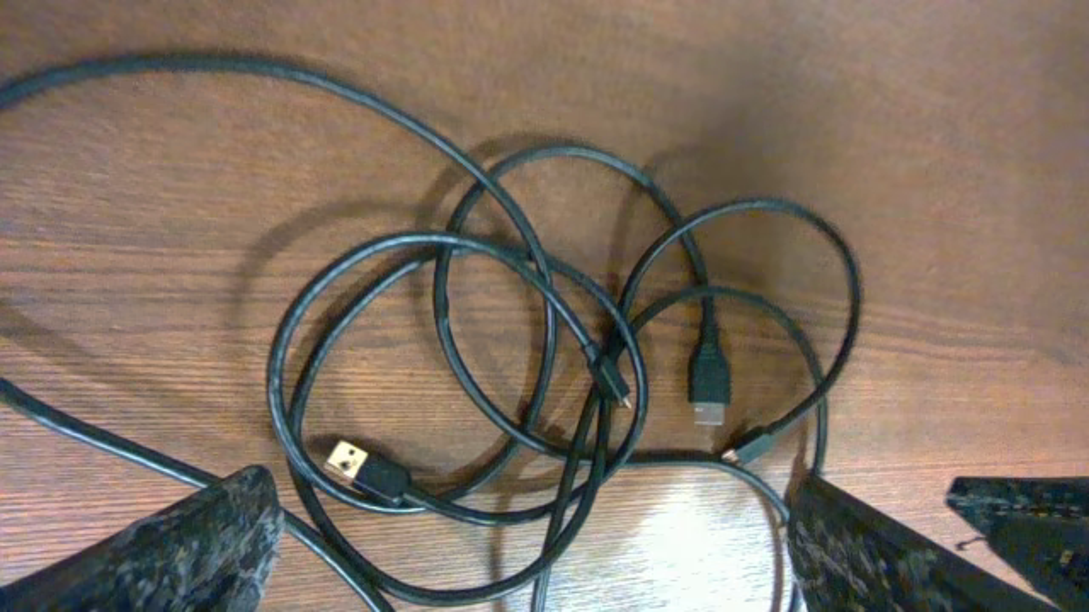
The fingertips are 14.8cm off the table.
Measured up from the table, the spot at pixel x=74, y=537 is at 0.0cm.
